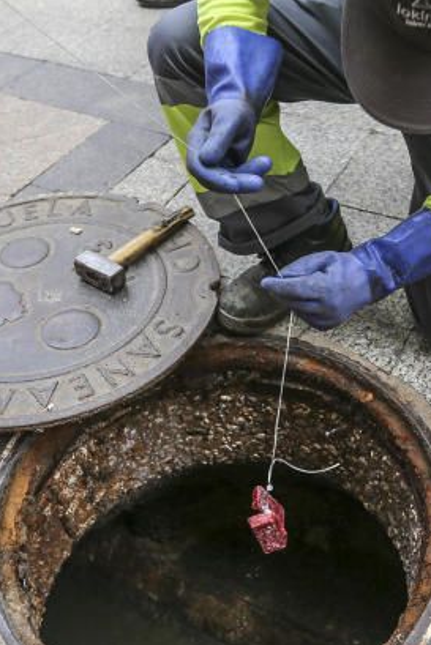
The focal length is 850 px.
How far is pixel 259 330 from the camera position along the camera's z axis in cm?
251

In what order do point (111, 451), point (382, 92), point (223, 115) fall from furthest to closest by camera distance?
point (111, 451)
point (223, 115)
point (382, 92)

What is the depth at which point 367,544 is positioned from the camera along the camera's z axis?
2.77 metres

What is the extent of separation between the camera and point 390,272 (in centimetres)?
210

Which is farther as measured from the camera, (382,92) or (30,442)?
(30,442)

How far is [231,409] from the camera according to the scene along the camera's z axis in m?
2.60

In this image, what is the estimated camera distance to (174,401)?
2549 millimetres

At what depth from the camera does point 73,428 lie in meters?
2.37

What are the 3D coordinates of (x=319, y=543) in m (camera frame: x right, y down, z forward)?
(0.34, 0.73, 2.83)

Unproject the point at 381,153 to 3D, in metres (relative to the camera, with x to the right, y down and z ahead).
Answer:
(0.63, -0.64, 3.19)

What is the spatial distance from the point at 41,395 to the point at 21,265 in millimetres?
569

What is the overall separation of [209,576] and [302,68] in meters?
1.62

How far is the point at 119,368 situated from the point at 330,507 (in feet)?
3.04

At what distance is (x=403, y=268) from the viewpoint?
2.10m

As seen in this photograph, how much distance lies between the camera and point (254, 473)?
2792 mm

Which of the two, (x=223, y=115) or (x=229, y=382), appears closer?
(x=223, y=115)

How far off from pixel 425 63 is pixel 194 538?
1.80m

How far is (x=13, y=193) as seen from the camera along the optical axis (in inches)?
126

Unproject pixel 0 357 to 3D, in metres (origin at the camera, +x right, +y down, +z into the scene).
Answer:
(-0.61, 0.10, 2.44)

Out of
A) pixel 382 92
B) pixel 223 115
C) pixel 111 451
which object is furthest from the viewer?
pixel 111 451

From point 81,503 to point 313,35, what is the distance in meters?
1.49

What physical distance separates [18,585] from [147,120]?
2.09 m
